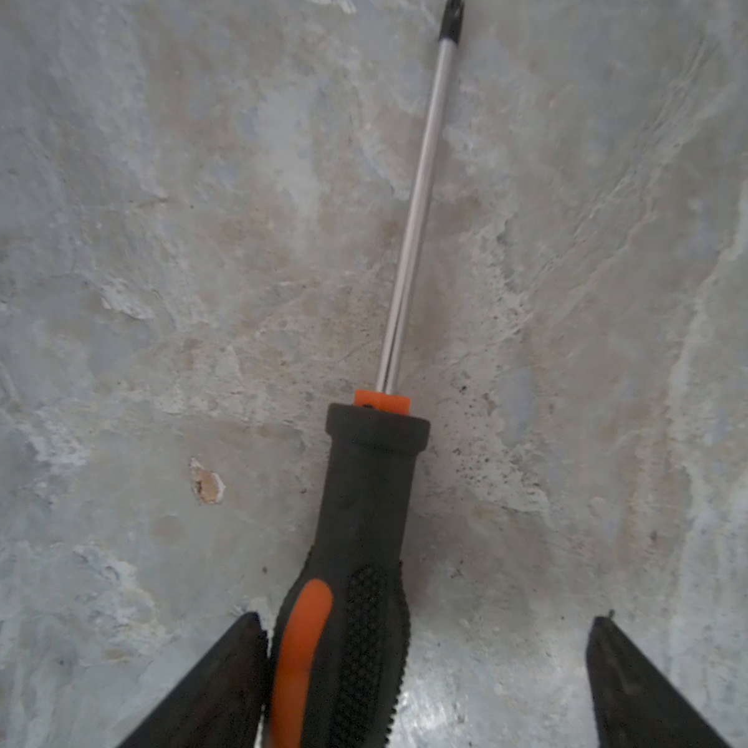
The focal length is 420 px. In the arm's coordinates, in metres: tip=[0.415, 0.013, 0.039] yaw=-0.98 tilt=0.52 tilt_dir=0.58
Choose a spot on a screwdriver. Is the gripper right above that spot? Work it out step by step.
Screwdriver: at (368, 517)
Spot straight below the gripper: (455, 586)
Offset right in the image ≈ -0.020 m
Offset up in the image ≈ 0.023 m
Image right, in the arm's axes = (cos(yaw), sin(yaw)) = (cos(-0.98), sin(-0.98)) = (0.557, -0.830)
Image up, in the arm's axes = (-sin(yaw), cos(yaw)) = (0.830, 0.557)
Move = offset right × image right + offset up × image up = -0.020 × (0.557, -0.830) + 0.023 × (0.830, 0.557) = (0.008, 0.029) m
Goal = tip + move = (0.415, 0.013) + (0.008, 0.029) = (0.423, 0.042) m
Distance to move = √(0.008² + 0.029²) = 0.030 m
Lined up (within 0.02 m)? 0.030 ≥ 0.02, so no
